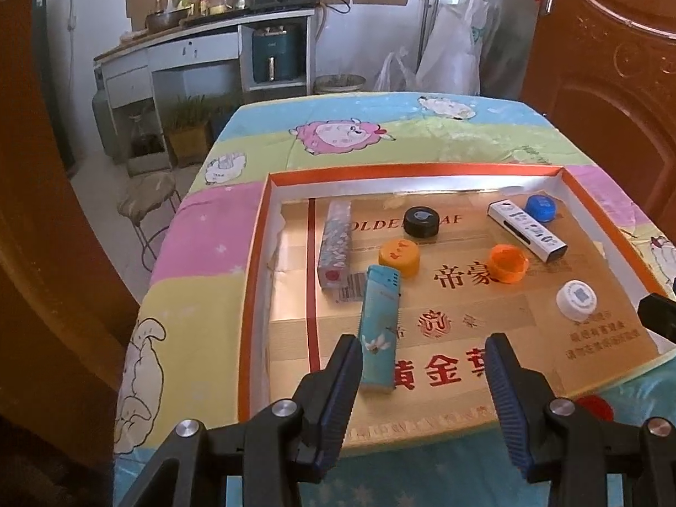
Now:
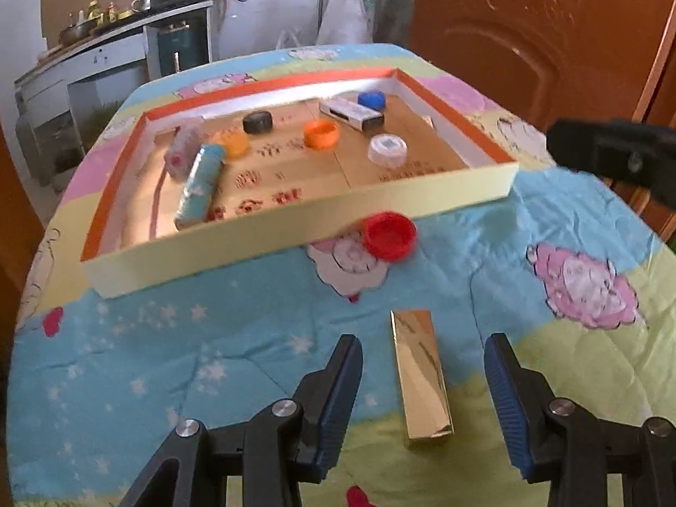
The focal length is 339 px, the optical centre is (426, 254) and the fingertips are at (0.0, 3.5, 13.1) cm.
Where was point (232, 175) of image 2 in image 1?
[412, 313]
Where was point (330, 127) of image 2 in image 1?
[516, 256]
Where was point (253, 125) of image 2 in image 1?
[417, 227]
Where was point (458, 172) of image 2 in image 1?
[647, 347]
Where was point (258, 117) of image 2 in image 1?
[423, 217]
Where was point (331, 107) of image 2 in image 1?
[505, 218]
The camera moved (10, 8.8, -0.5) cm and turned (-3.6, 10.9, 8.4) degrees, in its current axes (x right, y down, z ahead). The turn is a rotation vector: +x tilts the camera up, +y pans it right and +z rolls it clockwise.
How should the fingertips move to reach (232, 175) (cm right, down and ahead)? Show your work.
Match in image 1: (412, 313)
Lens distortion: too large to triangulate
Depth by eye: about 22.0 cm
Right of the camera: about -14.6 cm
Down from the camera: about -5.9 cm
From the fingertips = (right, down, depth) - fingertips = (-14.6, -5.9, 22.0) - (0.0, 3.5, 13.1) = (-14.6, -9.4, 8.9) cm
Would closing now pinch that exact spot? no
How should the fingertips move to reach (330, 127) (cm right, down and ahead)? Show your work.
Match in image 1: (516, 256)
Lens distortion: too large to triangulate
Depth by eye: about 26.6 cm
Right of the camera: about -8.1 cm
Down from the camera: about -10.9 cm
From the fingertips = (right, down, depth) - fingertips = (-8.1, -10.9, 26.6) - (0.0, 3.5, 13.1) = (-8.1, -14.4, 13.5) cm
Would closing now pinch that exact spot? no
